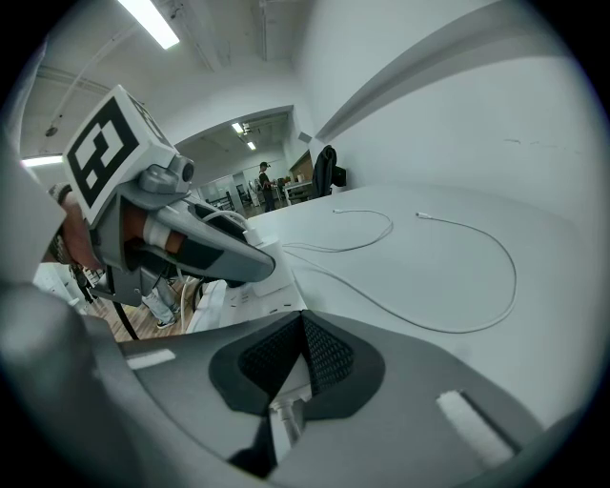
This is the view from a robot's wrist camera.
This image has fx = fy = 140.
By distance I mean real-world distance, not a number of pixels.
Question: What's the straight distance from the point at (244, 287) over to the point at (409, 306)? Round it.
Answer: 19 cm

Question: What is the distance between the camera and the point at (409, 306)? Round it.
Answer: About 12 cm from the camera.

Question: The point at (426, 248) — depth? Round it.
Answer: The depth is 19 cm.

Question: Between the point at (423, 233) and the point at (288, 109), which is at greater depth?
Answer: I think the point at (288, 109).

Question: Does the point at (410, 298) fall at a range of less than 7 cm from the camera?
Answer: No

